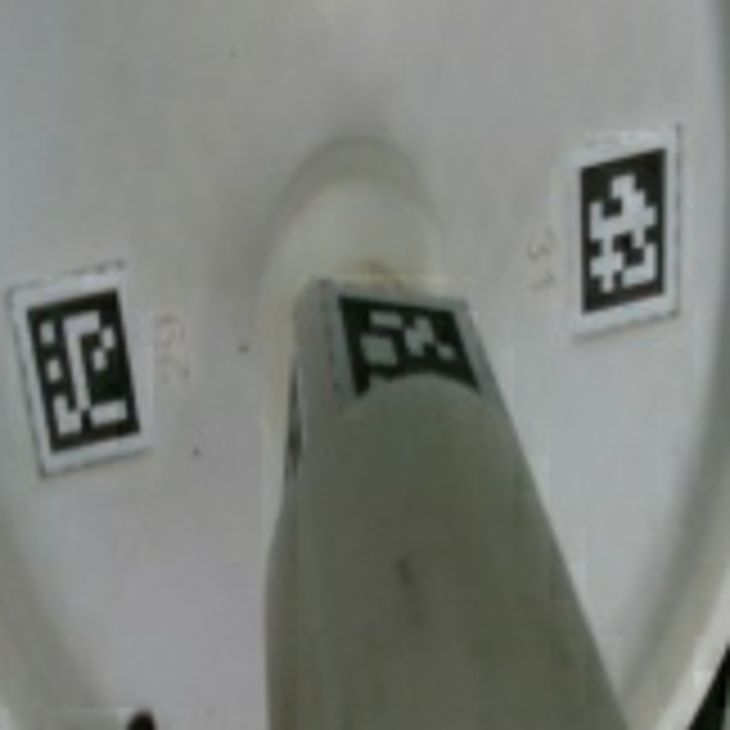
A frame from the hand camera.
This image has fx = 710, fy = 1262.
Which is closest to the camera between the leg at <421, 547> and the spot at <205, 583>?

The leg at <421, 547>

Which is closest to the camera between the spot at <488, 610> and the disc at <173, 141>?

The spot at <488, 610>

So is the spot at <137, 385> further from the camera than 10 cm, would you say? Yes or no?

Yes

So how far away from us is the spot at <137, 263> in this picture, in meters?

About 0.16 m

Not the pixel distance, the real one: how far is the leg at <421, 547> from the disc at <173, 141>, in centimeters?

About 10 cm

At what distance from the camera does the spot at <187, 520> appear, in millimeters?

About 171 mm

